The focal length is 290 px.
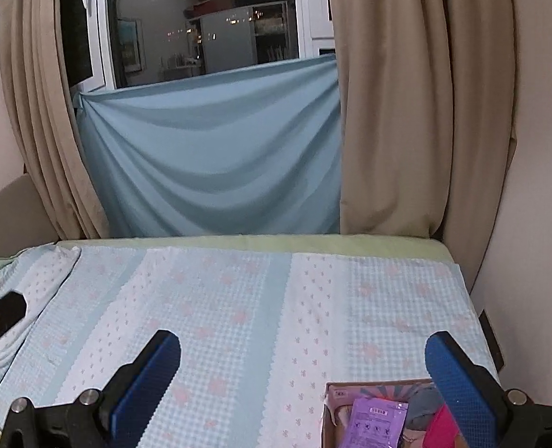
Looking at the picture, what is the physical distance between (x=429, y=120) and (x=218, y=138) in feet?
2.47

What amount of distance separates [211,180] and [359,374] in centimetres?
92.6

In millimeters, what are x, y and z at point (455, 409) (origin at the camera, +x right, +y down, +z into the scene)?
(60, 62, 70)

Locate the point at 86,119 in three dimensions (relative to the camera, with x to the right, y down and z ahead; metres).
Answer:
(-0.884, -0.500, 1.083)

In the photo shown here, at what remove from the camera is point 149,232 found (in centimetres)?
132.9

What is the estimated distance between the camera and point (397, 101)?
0.72 metres

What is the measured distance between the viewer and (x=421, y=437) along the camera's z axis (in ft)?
1.20

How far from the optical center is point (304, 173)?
1.14 m

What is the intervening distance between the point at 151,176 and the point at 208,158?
0.29 m

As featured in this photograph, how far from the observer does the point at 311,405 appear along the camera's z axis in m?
0.51

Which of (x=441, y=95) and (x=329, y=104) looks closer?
(x=441, y=95)

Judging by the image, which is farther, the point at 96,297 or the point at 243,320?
the point at 96,297

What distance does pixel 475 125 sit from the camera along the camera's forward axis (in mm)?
680

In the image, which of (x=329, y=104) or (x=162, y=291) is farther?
(x=329, y=104)

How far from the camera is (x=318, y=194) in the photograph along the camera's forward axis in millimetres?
1160

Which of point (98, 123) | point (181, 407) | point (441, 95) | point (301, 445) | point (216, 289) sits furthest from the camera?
point (98, 123)

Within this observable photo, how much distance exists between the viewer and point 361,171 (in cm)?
87.9

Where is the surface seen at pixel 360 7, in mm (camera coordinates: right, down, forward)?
(205, -581, 591)

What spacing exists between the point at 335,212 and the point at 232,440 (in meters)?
0.91

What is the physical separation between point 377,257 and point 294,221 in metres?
0.47

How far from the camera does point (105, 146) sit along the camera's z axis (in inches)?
45.70

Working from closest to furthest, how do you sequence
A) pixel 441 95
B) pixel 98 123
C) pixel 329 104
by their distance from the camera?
pixel 441 95 < pixel 329 104 < pixel 98 123

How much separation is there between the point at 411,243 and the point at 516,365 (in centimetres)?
53.4
